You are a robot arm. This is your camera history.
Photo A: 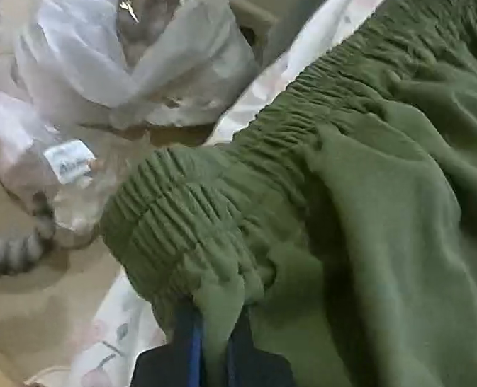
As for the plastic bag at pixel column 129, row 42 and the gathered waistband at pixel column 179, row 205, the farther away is the plastic bag.
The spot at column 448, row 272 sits 14.4 cm from the camera.
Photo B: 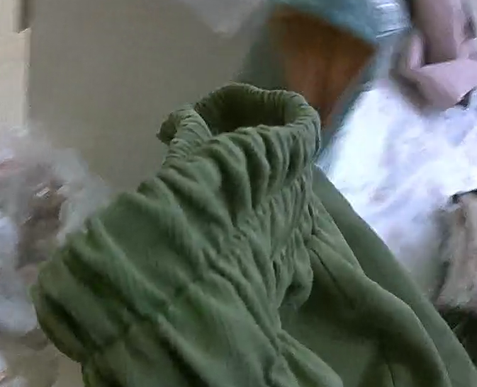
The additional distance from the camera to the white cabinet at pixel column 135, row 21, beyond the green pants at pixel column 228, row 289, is 43.2 cm.
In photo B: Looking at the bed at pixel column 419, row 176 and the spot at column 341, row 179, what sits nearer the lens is the spot at column 341, row 179.
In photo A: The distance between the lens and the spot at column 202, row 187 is 13.1 cm.
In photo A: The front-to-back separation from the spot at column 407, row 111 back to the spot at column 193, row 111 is 48.1 cm.
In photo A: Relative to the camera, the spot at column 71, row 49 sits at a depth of 53.8 cm.
